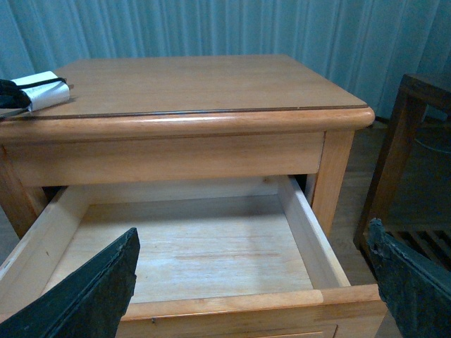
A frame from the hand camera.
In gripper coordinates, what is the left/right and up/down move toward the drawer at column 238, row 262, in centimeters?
0.8 cm right and 22.7 cm down
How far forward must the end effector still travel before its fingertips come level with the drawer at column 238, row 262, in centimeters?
~19.3 cm
